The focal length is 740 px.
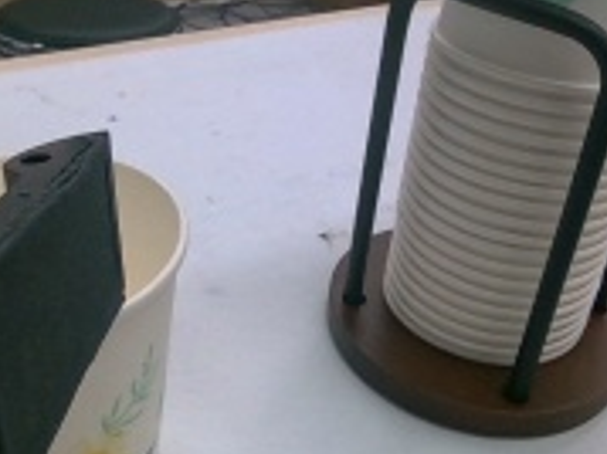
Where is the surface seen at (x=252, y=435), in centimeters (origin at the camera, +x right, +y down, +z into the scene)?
(-1.5, 6.1, 22.1)

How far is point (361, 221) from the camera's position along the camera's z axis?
244 mm

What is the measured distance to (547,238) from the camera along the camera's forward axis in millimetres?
214

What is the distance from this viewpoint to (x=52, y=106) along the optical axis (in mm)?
405

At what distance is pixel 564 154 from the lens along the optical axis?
19.9 centimetres

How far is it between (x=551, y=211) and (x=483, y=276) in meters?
0.030

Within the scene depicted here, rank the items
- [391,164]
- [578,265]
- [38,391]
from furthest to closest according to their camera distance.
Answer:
[391,164] → [578,265] → [38,391]

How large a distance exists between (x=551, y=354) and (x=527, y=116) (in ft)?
0.283

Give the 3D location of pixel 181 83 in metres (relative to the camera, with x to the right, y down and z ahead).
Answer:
(-0.075, -0.089, 0.449)

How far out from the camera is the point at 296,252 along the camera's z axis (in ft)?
0.995

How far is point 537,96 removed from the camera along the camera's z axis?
0.192 meters

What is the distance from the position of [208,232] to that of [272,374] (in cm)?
8.7

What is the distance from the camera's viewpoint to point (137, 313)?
0.147 m

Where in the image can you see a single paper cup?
(123, 330)

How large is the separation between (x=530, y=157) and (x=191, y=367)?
0.125 metres

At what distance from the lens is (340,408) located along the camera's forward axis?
23.3cm

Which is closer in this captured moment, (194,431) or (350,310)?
(194,431)

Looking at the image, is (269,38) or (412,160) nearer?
(412,160)
